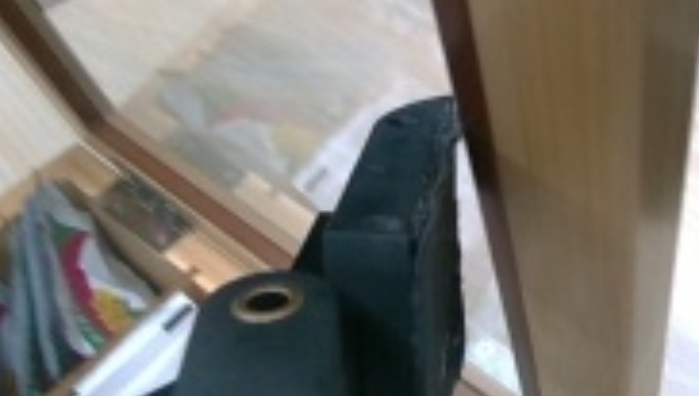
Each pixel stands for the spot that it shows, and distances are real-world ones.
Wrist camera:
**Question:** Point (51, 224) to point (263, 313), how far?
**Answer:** Estimated: 251mm.

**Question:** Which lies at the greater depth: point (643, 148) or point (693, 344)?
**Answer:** Point (693, 344), I'd say.

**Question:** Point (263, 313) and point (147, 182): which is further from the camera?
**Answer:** point (147, 182)

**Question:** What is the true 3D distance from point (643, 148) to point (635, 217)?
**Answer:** ~11mm

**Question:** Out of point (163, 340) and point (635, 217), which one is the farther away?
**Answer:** That would be point (163, 340).

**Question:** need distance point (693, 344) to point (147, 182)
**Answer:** Approximately 207mm.

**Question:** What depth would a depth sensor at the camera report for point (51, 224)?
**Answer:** Approximately 301mm.

